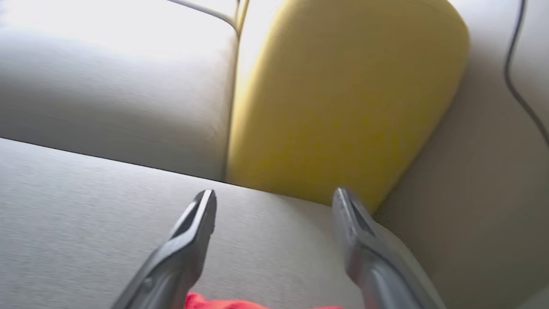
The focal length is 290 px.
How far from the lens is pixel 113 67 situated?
618 mm

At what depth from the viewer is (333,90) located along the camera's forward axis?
0.427 meters

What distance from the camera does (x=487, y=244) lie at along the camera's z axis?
1.198 ft

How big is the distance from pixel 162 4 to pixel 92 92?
2.930 ft

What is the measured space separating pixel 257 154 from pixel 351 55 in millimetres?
215

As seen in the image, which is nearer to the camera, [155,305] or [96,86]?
[155,305]

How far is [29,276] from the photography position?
0.747 feet

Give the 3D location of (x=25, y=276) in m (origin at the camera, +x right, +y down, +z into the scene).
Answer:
(-0.199, 0.098, 0.227)

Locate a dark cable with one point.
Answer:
(522, 100)

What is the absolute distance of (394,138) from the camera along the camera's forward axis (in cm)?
46.0

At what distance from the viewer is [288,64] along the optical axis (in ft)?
1.387

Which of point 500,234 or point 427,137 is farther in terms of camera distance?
point 427,137

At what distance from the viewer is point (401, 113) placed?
1.437ft

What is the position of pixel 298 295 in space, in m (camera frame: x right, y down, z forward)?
(0.024, 0.144, 0.304)

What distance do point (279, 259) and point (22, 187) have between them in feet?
0.938

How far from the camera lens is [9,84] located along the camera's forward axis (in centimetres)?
47.9

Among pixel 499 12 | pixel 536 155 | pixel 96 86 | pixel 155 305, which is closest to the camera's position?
pixel 155 305

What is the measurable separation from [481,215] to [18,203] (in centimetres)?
52.5
